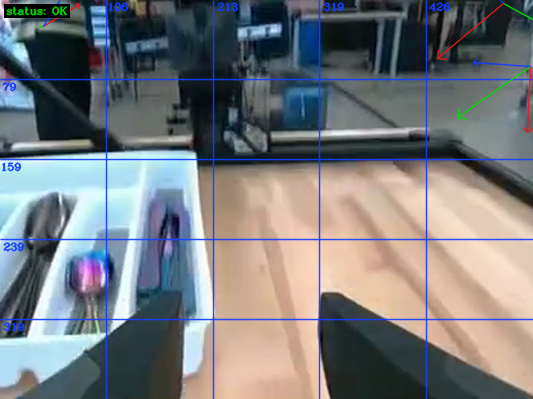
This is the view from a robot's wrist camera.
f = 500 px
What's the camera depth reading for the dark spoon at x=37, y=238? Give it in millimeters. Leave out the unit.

479

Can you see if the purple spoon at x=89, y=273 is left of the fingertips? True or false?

true

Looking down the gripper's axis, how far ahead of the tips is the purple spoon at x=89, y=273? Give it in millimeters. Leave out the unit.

274

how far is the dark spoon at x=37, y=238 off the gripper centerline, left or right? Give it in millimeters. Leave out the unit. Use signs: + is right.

-174

